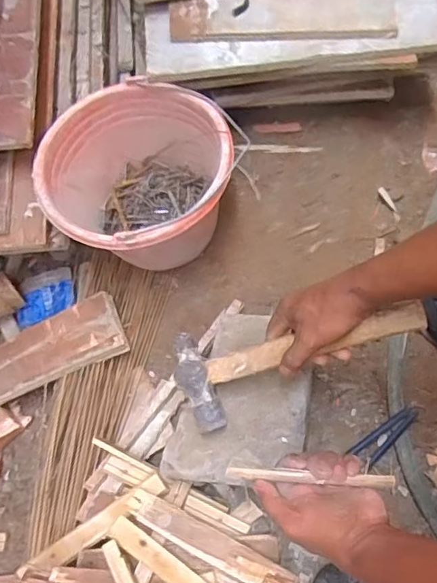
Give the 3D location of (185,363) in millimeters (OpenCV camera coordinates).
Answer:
(-35, 83, 613)

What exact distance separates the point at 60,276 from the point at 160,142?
10.22 inches

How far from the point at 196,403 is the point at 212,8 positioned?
1.817 ft

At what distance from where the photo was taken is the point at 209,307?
2.623 feet

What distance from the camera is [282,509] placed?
0.47 meters

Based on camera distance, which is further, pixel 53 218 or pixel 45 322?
pixel 45 322

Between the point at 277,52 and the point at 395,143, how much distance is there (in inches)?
10.79

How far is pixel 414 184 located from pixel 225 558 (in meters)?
0.64

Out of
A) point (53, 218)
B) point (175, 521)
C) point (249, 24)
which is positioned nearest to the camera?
point (175, 521)

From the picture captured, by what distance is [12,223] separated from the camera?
2.471ft

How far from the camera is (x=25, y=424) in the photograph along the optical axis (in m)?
0.81

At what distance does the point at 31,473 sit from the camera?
0.78 meters

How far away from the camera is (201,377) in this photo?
0.61 m

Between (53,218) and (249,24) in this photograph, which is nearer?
(53,218)

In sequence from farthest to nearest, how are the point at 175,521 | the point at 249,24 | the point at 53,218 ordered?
the point at 249,24 → the point at 53,218 → the point at 175,521

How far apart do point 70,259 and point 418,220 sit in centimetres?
56.1

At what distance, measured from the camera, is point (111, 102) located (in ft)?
2.54

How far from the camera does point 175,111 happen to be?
788 millimetres

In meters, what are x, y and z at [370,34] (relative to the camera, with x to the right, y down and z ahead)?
(0.215, -0.357, 0.747)

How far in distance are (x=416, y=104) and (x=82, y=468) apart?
80.0 centimetres

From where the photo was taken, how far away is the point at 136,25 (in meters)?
1.03

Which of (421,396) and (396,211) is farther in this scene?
(396,211)

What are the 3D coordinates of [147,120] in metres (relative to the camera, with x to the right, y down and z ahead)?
(-0.096, -0.244, 0.807)
